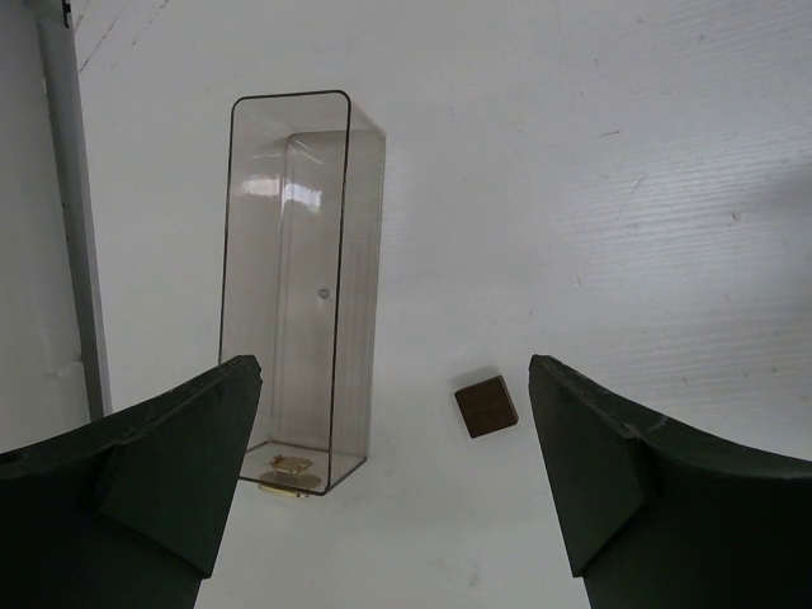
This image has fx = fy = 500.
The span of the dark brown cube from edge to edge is 30 mm.
